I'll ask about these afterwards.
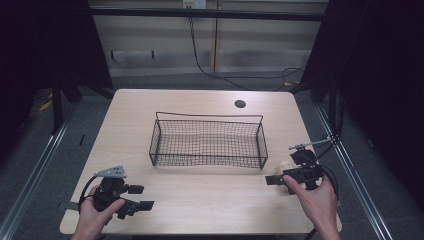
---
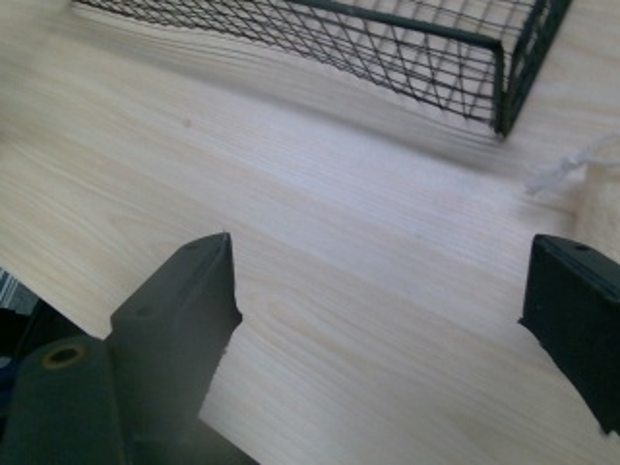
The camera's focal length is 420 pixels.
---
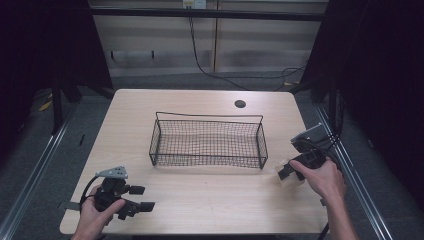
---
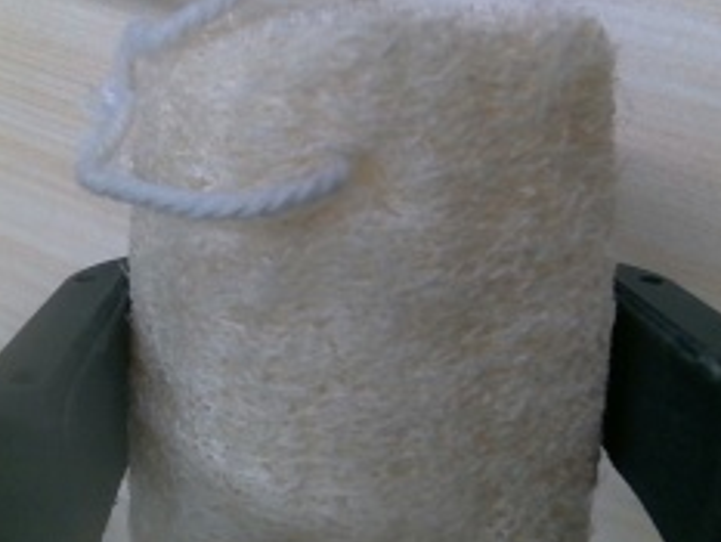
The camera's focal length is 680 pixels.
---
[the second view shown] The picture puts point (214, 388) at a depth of 23.7 centimeters.
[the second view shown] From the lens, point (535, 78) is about 19.8 centimeters away.
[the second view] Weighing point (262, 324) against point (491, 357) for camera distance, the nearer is point (491, 357).
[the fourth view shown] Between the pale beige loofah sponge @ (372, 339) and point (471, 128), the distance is 2.3 centimeters.
